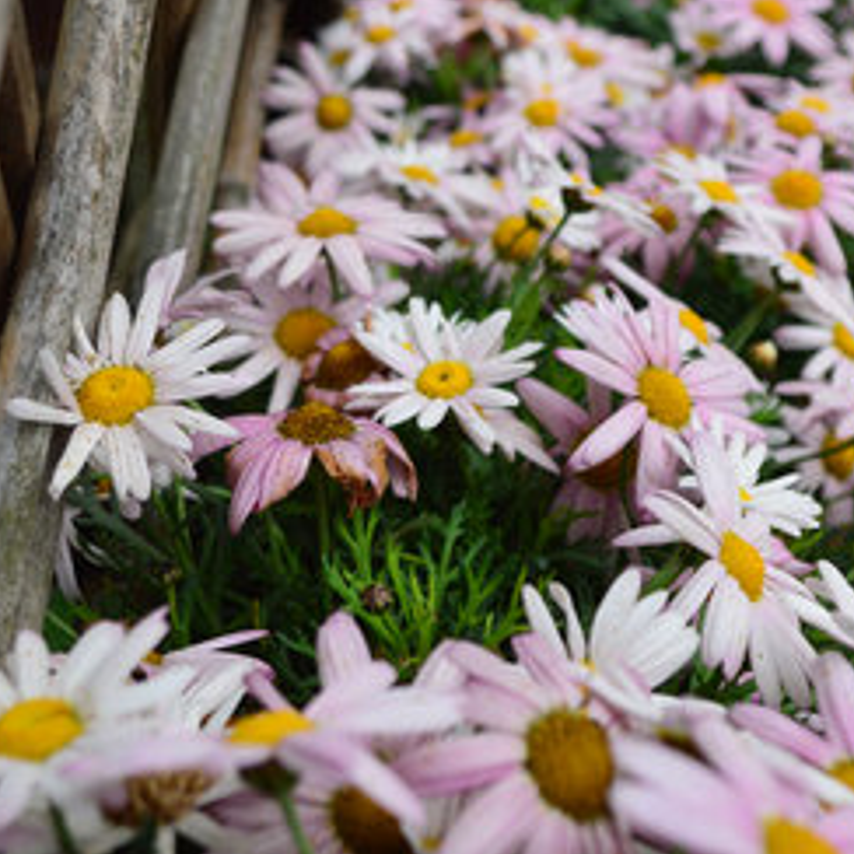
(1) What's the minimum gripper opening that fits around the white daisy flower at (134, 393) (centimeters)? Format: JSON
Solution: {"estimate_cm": 4.8}
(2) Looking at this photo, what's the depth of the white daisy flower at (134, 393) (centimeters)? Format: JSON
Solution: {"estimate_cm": 32.0}
